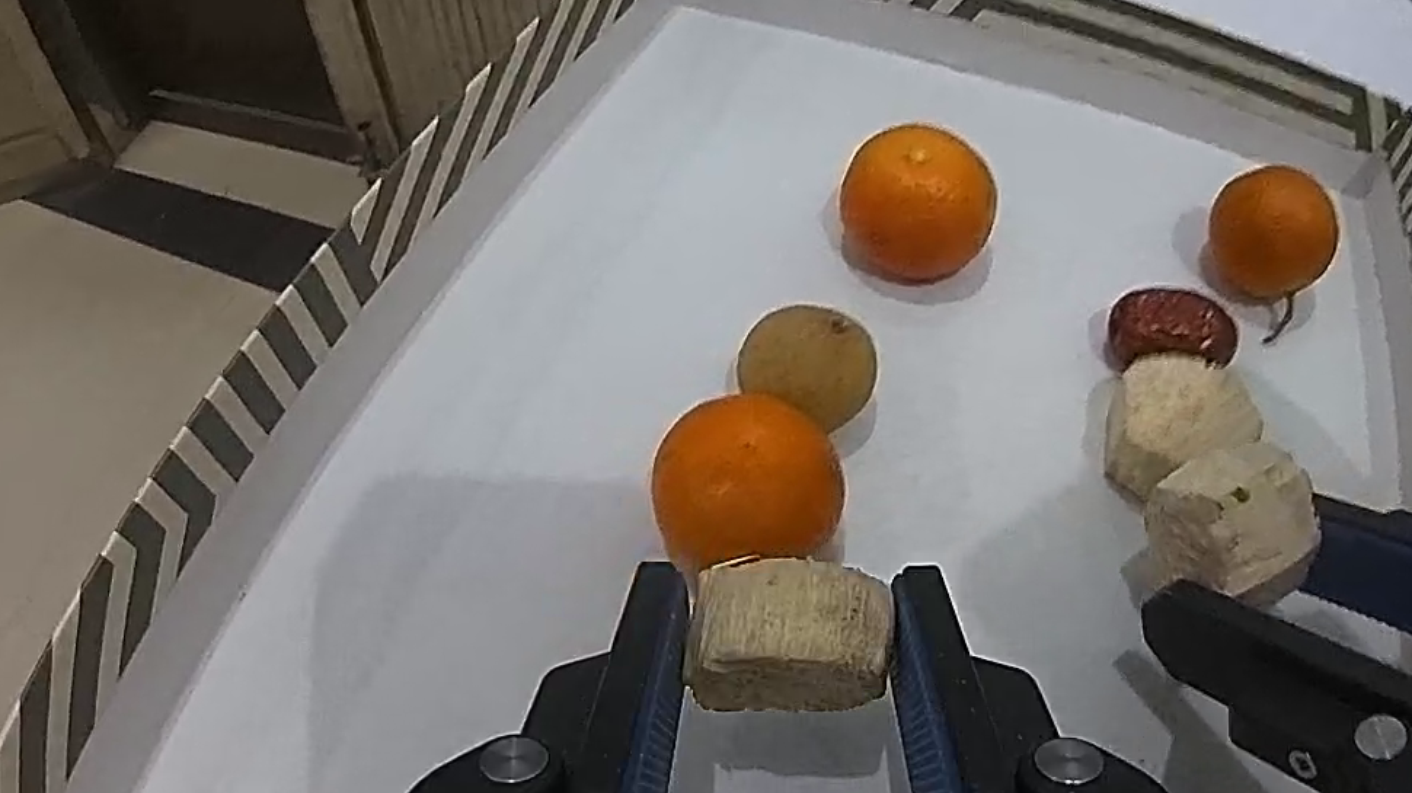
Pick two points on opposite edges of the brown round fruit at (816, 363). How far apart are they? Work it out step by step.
Actual size: about 2.4 cm
Opposite edges: (750, 333), (872, 389)
Size in pixels = sqrt((872 - 750)^2 + (389 - 333)^2) = 134 px
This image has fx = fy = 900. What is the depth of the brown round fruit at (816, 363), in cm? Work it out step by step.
Distance from the camera = focal length * actual size / size in pixels = 900 * 2.4 / 134 = 16.1 cm
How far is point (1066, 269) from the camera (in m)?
0.200
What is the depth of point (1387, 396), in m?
0.180
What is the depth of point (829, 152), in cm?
22.1
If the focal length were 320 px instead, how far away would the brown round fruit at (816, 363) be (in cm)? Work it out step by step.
Distance from the camera = focal length * actual size / size in pixels = 320 * 2.4 / 134 = 5.7 cm
